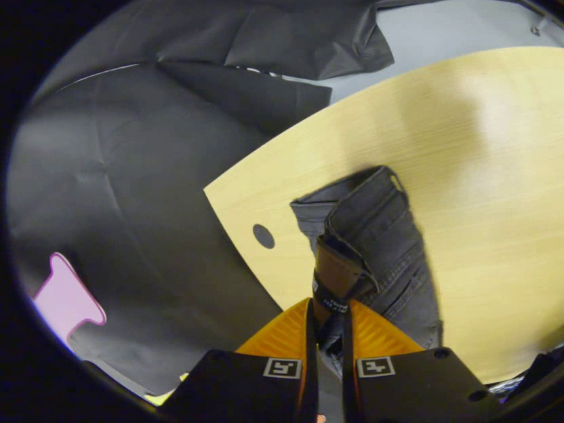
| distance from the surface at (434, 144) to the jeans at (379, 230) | 11.3 cm. |
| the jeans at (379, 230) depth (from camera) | 18.5 cm. |
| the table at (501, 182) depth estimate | 12.6 cm. |
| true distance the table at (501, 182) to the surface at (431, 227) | 10.4 cm. |
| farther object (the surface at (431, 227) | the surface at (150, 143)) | The surface at (150, 143). |
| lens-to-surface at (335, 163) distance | 25.2 cm. |
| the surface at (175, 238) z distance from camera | 45.4 cm. |
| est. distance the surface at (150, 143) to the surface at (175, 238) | 26.2 cm. |
